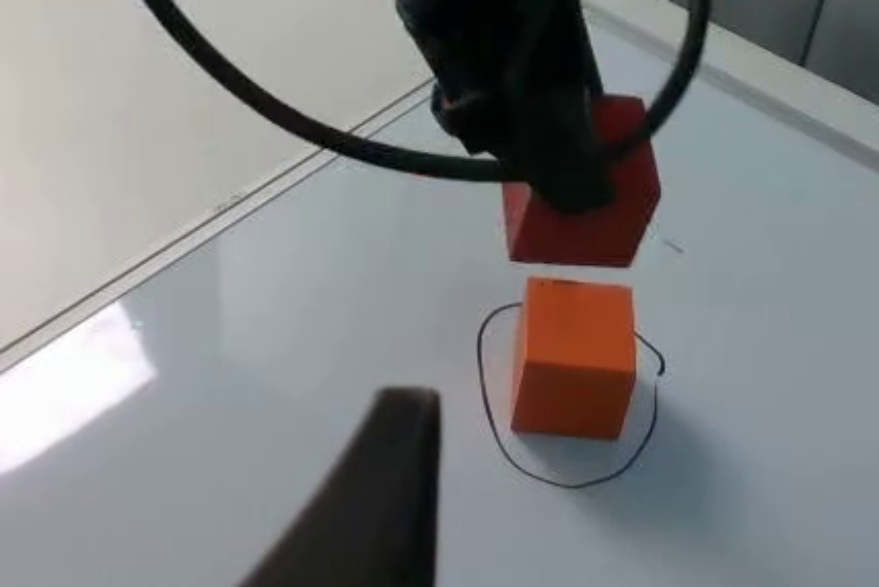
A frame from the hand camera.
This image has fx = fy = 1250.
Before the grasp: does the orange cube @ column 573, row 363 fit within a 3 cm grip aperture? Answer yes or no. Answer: no
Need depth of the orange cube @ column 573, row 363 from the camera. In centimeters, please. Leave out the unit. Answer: 52.8
